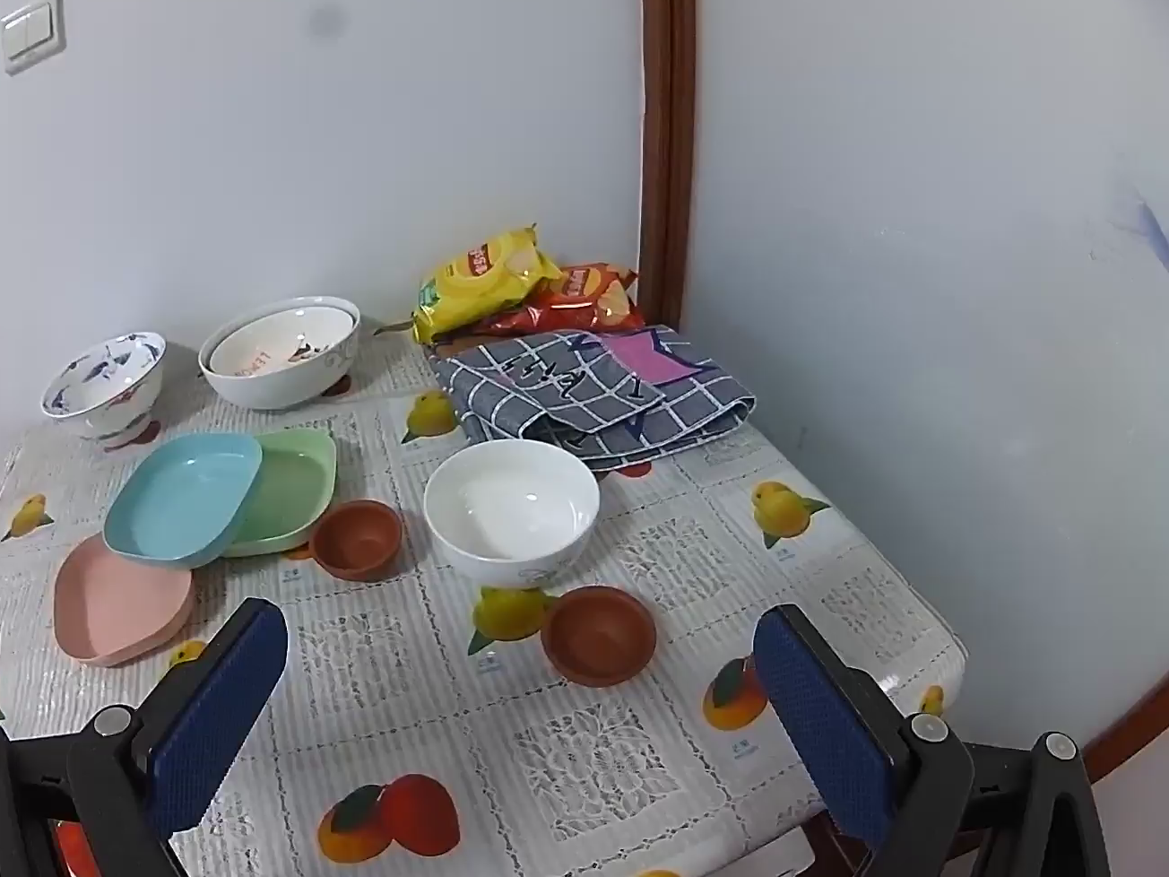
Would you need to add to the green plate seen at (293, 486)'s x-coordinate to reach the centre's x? Yes.
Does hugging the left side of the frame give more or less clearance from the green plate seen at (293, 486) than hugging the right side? Less.
